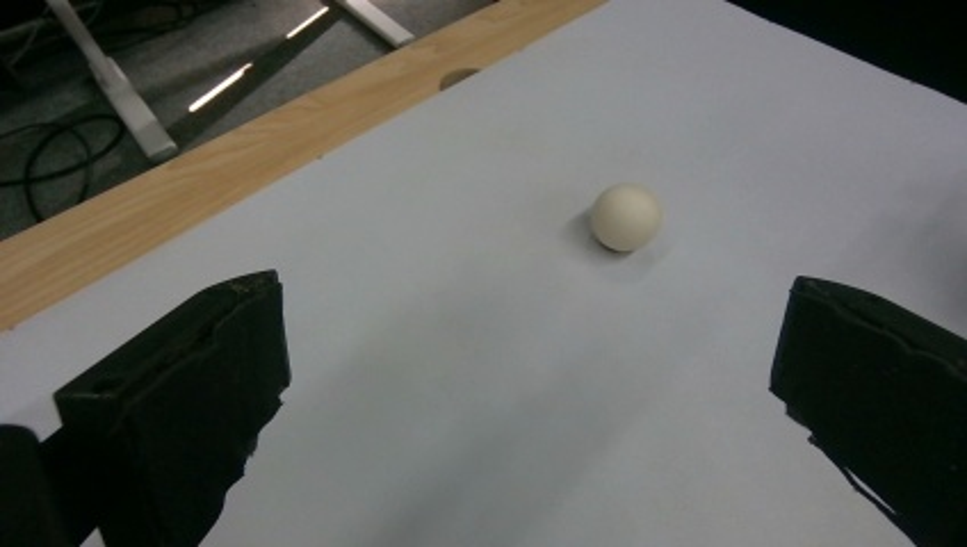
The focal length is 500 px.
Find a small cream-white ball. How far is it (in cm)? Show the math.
Pixel: (626, 210)
Opposite edges: (600, 242), (648, 193)
Apparent span = √((648 - 600)² + (242 - 193)²) = 69 px
Real span ≈ 3.8 cm
Distance = focal length × real span / apparent span = 500 × 3.8 / 69 = 27.5 cm
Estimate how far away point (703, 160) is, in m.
0.35
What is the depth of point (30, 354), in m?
0.26
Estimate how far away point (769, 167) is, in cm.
34.7
